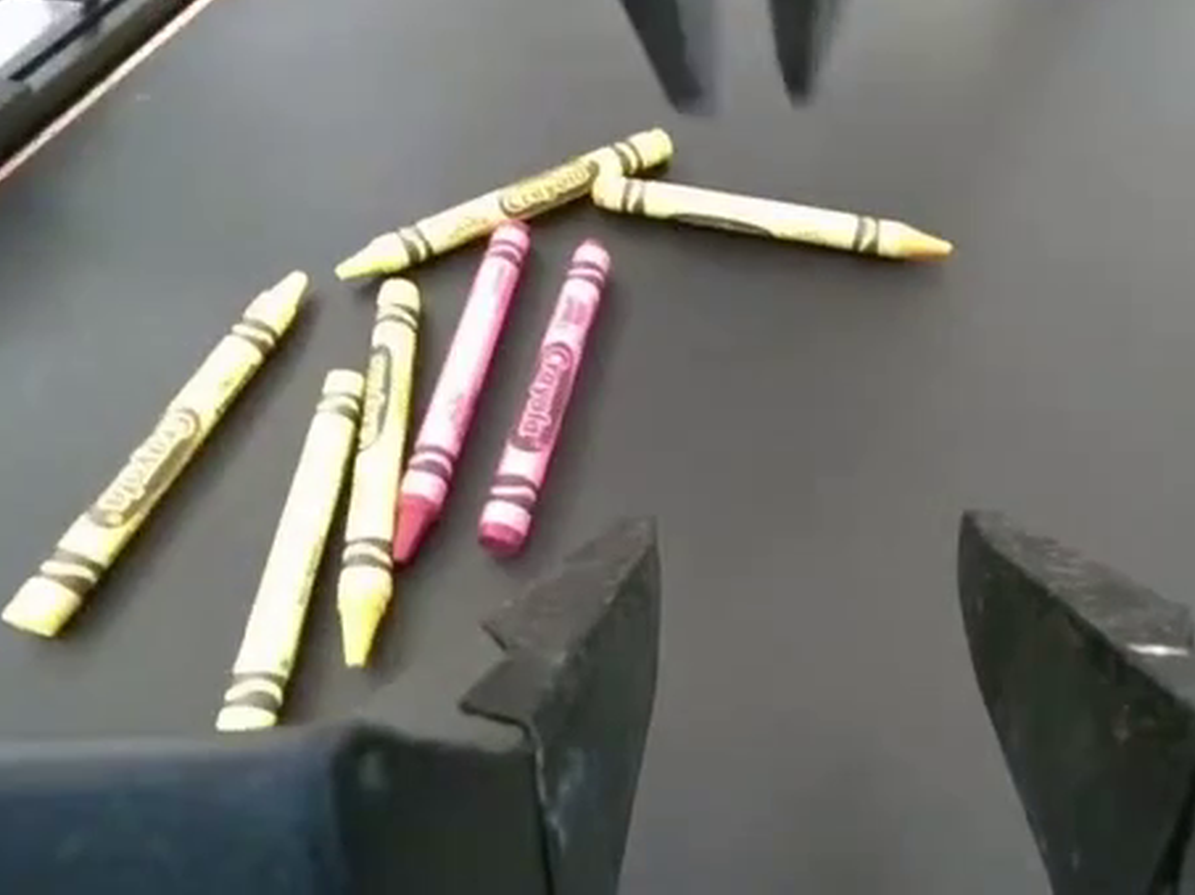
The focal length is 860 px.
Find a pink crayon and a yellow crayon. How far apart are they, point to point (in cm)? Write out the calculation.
Pink crayon: at (505, 524), depth ~ 16.7 cm
Yellow crayon: at (48, 600), depth ~ 15.6 cm
Difference in the image plane ~ 8.2 cm
Depth difference = 16.7 - 15.6 = 1.1 cm
Straight-line distance = sqrt(difference in the image plane**2 + depth difference**2) = sqrt(8.2**2 + 1.1**2) = 8.3 cm
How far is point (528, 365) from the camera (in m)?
0.199
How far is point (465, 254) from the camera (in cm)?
22.0
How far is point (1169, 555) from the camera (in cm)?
16.9
